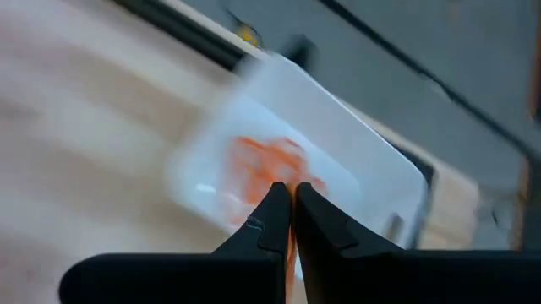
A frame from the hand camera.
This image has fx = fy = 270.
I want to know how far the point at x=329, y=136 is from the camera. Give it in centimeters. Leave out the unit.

28.0

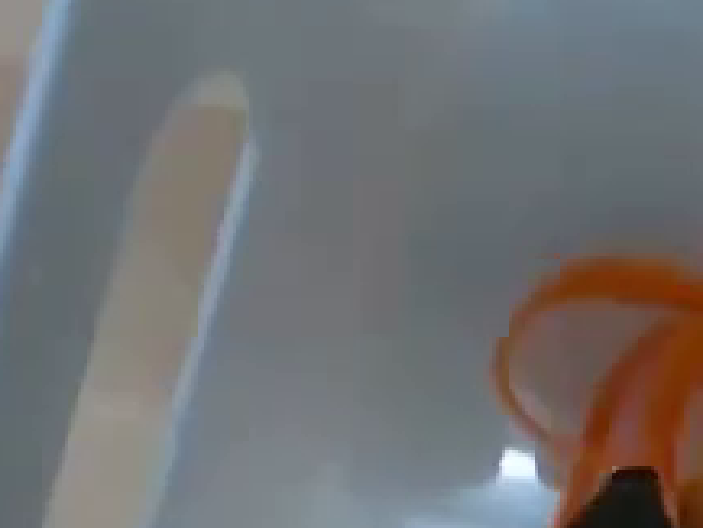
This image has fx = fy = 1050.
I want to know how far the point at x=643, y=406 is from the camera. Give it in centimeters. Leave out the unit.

14.0

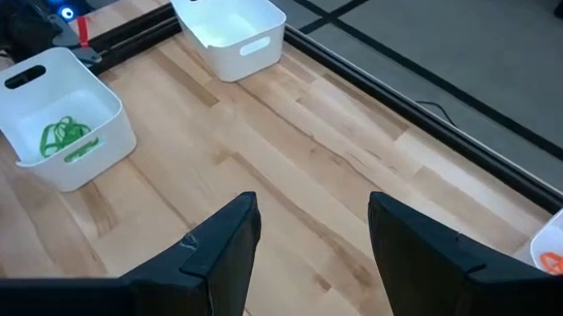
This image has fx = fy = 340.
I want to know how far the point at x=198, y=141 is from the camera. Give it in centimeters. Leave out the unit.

50.6

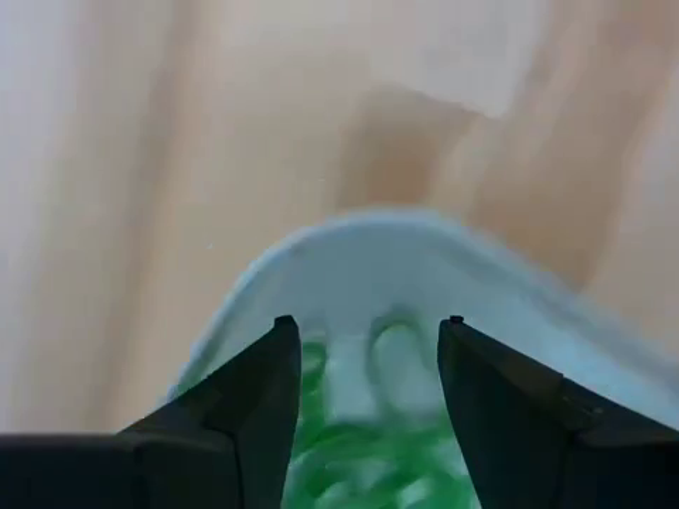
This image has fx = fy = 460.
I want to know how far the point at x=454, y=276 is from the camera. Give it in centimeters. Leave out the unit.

14.7

